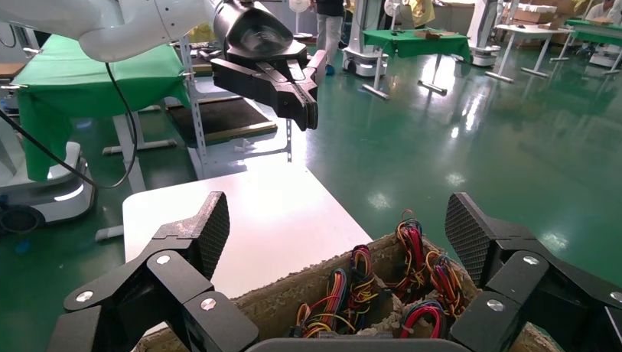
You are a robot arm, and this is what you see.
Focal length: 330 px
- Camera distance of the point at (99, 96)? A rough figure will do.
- about 1.3 m
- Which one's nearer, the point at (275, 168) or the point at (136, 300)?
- the point at (136, 300)
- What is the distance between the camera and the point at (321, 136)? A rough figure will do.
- about 2.7 m
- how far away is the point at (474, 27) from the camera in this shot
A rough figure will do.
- about 4.2 m
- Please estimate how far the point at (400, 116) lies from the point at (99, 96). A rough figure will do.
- about 2.4 m
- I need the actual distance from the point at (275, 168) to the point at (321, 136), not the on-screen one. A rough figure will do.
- about 1.6 m
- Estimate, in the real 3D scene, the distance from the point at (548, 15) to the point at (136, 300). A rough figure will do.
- about 5.7 m
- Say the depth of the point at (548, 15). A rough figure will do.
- about 4.3 m
